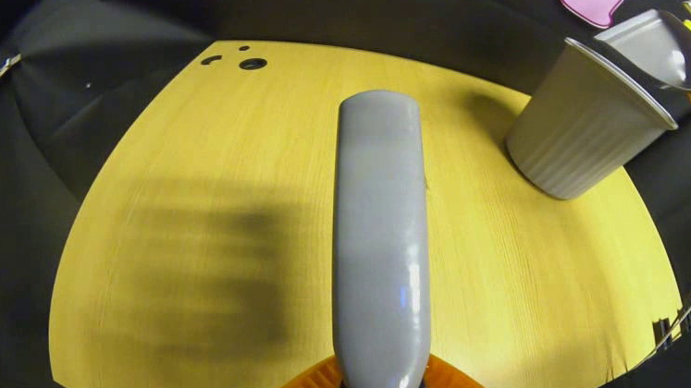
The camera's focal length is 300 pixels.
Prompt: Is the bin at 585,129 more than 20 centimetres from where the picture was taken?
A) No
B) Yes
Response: B)

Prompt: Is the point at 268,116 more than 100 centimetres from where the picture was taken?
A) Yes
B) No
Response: B)

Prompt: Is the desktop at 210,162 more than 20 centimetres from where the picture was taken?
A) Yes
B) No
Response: A)

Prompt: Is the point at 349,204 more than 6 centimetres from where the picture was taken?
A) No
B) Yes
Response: B)

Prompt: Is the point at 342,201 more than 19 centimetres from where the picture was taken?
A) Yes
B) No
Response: B)

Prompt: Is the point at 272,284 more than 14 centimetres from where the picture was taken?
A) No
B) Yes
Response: B)

